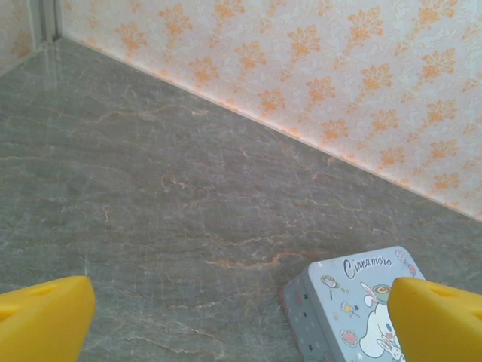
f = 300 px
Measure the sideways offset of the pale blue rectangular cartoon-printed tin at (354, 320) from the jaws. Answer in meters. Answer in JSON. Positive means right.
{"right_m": 0.116}

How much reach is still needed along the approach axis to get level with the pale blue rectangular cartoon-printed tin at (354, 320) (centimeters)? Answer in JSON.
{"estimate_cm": 14.1}

